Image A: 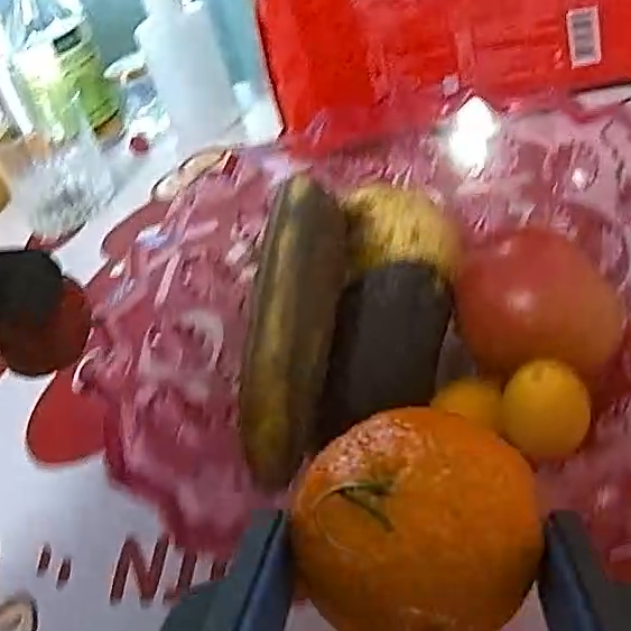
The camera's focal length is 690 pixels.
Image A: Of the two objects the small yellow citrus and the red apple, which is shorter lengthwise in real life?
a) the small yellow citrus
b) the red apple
a
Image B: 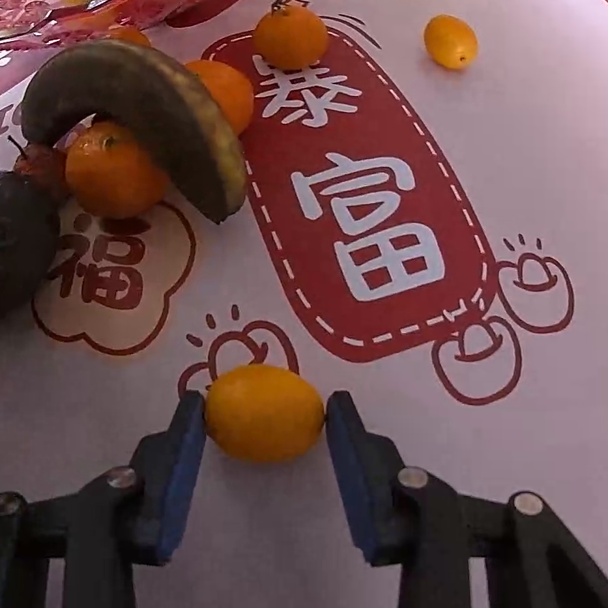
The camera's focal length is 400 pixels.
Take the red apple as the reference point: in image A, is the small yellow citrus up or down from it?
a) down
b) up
a
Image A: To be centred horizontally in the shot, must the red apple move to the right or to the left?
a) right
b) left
b
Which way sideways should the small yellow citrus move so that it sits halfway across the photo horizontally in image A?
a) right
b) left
b
